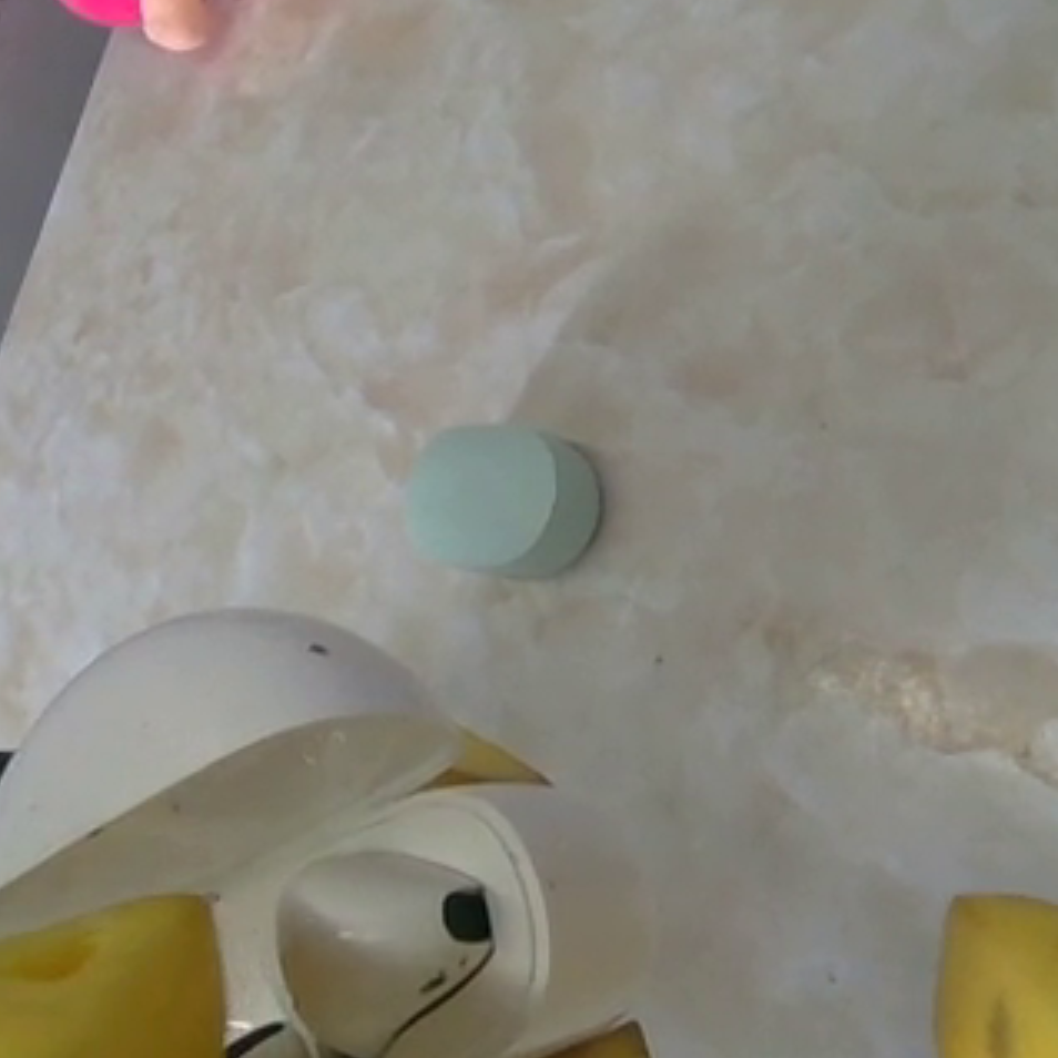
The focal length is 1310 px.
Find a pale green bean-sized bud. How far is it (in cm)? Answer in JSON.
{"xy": [504, 500], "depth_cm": 35.7}
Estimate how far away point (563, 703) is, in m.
0.36
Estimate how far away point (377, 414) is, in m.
0.44
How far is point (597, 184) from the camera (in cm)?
39.9
